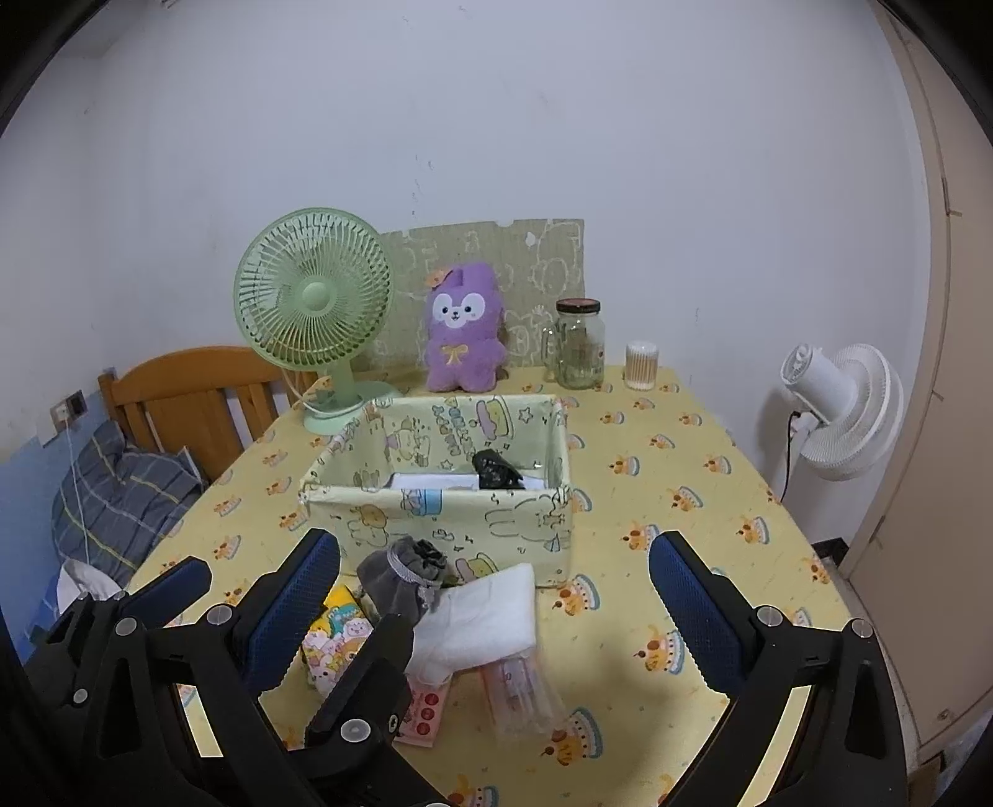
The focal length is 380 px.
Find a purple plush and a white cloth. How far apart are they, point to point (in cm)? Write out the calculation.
Purple plush: at (467, 351), depth ≈ 61.1 cm
White cloth: at (477, 623), depth ≈ 20.8 cm
Offset across the image ≈ 24.0 cm
Depth offset = 61.1 − 20.8 = 40.3 cm
Straight-line distance = √(offset across the image² + depth offset²) = √(24.0² + 40.3²) = 46.9 cm
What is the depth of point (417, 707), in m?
0.186
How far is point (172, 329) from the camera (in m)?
0.719
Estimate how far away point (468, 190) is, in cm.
58.8
